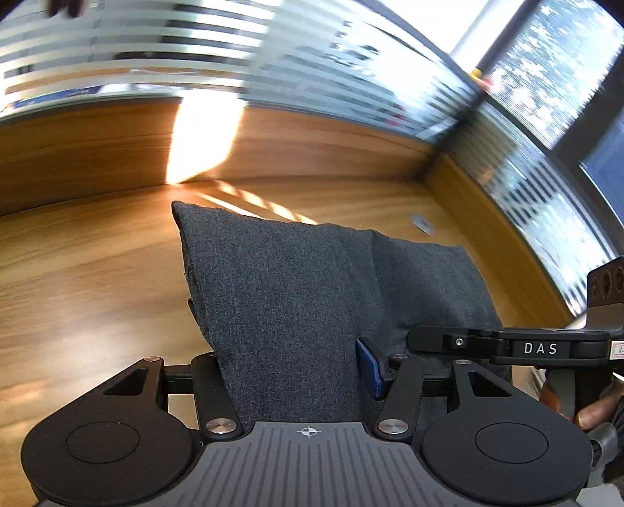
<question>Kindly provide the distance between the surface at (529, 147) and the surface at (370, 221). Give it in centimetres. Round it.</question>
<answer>46 centimetres</answer>
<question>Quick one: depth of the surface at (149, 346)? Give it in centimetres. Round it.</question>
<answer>23 centimetres</answer>
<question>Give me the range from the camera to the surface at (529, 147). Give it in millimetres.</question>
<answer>519 millimetres</answer>
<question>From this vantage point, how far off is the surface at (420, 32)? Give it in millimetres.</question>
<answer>337 millimetres</answer>
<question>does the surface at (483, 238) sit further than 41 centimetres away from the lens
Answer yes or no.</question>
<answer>yes</answer>
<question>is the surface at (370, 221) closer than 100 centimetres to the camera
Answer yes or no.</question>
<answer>yes</answer>
